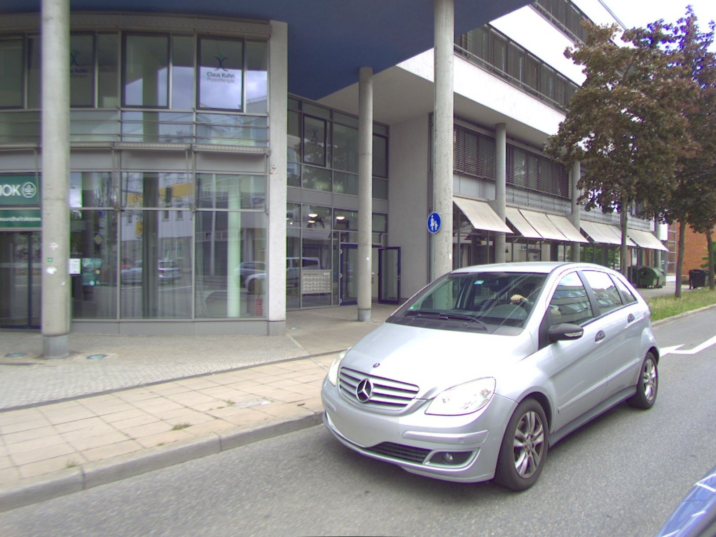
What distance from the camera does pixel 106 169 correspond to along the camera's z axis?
9.79 meters

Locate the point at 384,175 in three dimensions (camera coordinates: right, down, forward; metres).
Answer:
(1.05, -3.58, 17.78)

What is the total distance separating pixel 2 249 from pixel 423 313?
1296cm

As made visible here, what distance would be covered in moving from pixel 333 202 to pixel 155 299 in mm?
7452

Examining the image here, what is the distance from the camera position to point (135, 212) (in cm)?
1042

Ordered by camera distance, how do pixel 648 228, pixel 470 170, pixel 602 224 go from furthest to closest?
pixel 648 228 > pixel 602 224 > pixel 470 170

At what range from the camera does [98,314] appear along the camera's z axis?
1038 centimetres

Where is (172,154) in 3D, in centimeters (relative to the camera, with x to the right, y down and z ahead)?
(-416, -246, 990)

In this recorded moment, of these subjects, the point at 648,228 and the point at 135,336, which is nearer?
the point at 135,336

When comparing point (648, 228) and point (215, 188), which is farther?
point (648, 228)

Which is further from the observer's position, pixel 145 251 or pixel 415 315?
pixel 145 251

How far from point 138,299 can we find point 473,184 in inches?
494

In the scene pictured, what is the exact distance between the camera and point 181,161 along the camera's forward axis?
9.92 m

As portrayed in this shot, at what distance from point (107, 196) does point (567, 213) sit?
2080cm

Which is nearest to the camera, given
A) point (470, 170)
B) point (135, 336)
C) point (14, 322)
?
point (135, 336)

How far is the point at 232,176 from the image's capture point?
34.4 ft

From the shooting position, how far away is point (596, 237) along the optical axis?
22.5 meters

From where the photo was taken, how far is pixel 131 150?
9850mm

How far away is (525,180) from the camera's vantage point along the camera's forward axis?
2003 centimetres

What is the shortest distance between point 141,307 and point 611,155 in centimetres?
1418

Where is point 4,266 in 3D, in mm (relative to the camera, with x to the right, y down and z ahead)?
(-8462, -48, 10554)

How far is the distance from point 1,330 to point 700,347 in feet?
48.8

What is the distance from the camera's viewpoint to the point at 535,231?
725 inches
